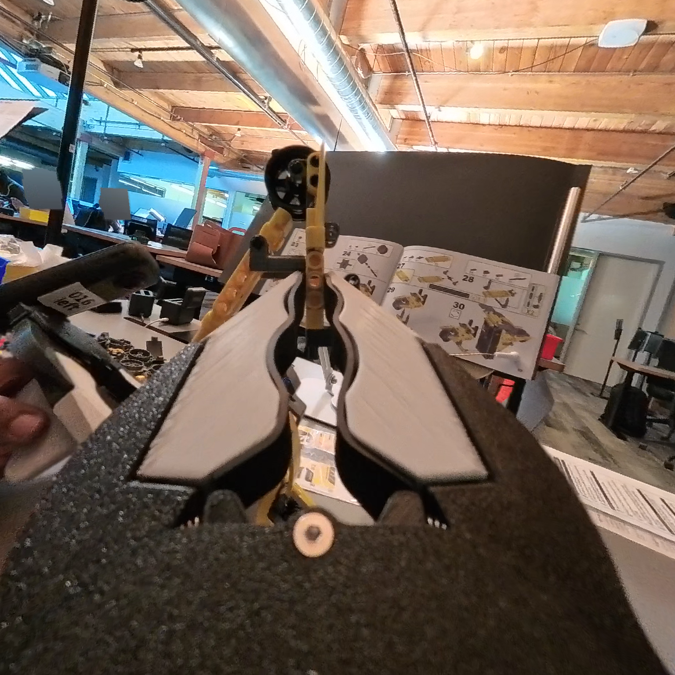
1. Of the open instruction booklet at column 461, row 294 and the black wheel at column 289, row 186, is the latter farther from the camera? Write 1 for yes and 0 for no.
0
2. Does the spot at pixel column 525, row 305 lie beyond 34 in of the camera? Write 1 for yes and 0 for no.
0
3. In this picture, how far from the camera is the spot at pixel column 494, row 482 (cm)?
6.7 cm
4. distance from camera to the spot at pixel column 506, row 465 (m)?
0.070 m
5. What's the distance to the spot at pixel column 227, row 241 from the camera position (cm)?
229.9 cm
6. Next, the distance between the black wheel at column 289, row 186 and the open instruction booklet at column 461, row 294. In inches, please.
13.2 in
